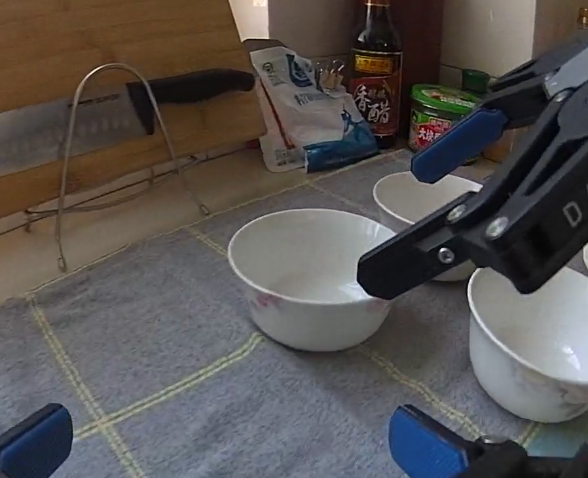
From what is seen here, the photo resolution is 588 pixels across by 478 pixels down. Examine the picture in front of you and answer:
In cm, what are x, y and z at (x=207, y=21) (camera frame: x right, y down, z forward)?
(-7.8, -21.6, 44.4)

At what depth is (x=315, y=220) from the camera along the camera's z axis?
328 mm

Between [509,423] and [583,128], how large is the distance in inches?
7.18

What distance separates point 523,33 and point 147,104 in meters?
0.499

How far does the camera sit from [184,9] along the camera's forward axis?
426mm

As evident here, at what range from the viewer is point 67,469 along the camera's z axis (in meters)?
0.196

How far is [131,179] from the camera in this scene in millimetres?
486

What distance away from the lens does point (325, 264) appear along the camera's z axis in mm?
328

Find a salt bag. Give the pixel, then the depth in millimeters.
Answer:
(310,116), 532 millimeters

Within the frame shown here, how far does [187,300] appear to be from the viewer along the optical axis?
321mm

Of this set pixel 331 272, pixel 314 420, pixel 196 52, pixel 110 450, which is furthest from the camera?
pixel 196 52

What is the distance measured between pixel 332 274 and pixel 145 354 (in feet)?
0.439

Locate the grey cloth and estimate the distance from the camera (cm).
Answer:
(172, 378), 25.9 cm

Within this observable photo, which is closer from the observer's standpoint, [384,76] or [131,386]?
[131,386]

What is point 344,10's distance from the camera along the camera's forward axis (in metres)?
0.638

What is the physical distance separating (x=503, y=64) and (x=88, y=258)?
1.900 feet

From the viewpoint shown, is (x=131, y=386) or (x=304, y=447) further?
(x=131, y=386)

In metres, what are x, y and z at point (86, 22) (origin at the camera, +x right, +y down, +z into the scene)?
(-0.169, -0.190, 0.361)

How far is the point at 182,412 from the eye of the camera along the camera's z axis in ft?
0.775

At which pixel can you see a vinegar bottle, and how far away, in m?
[376, 57], 0.562 m
